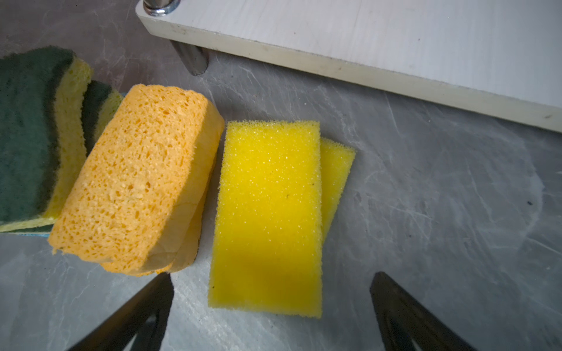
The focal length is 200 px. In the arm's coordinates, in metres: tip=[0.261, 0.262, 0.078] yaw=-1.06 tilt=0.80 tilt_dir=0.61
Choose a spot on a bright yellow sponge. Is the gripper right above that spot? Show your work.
Bright yellow sponge: pixel (266, 266)
Where the gripper would land: (275, 275)
Offset right in the image: about -0.006 m
Offset up in the image: about 0.004 m
Image right, in the arm's axes = (cos(yaw), sin(yaw)) = (cos(-1.06), sin(-1.06)) = (0.489, -0.872)
Image up, in the arm's axes = (-sin(yaw), cos(yaw)) = (0.872, 0.489)
Move = offset right * image right + offset up * image up = -0.006 * (0.489, -0.872) + 0.004 * (0.872, 0.489) = (0.001, 0.007) m
Goal = tip + move = (0.261, 0.262) + (0.001, 0.007) = (0.262, 0.269) m
Distance to move = sqrt(0.001^2 + 0.007^2) = 0.007 m
Lined up (within 0.02 m)? 0.007 < 0.02, so yes
